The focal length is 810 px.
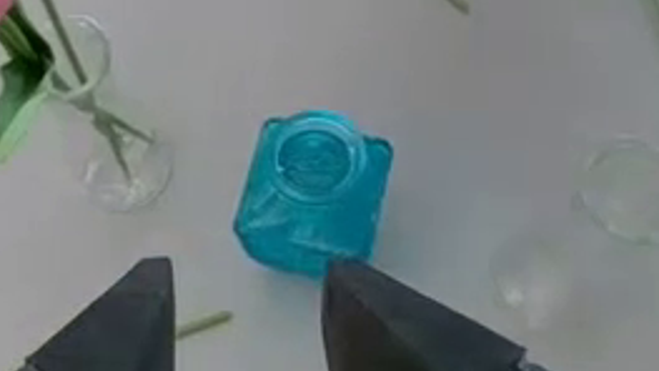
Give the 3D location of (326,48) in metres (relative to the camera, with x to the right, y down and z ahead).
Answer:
(-0.004, -0.089, 0.534)

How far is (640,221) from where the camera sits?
19.50 inches

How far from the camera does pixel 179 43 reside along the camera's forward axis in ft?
1.751

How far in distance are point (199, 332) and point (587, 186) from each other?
0.783 feet

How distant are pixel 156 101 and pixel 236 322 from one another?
0.154 m

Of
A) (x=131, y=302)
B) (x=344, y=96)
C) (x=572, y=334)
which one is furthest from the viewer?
(x=344, y=96)

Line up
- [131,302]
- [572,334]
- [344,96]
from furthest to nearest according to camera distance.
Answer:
[344,96], [572,334], [131,302]

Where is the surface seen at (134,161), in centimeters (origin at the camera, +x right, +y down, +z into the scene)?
(-12.3, -1.5, 49.9)

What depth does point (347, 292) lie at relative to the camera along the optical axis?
0.098 metres

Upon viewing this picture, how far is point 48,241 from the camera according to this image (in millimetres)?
480

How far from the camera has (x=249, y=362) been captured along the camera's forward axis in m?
0.458

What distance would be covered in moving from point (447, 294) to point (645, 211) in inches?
4.79

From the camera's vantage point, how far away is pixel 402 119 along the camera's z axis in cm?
51.7

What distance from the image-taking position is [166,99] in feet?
1.701

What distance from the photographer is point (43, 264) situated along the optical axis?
475 mm

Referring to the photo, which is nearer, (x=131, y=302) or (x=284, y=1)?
(x=131, y=302)

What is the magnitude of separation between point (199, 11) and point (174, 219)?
0.149m

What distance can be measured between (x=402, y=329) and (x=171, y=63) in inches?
18.37

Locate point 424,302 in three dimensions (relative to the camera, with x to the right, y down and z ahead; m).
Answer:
(0.010, 0.013, 0.094)

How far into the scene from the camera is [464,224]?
0.492m

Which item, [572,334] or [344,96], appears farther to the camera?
[344,96]

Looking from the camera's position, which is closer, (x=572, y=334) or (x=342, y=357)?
(x=342, y=357)

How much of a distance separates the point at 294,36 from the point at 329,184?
0.195 m
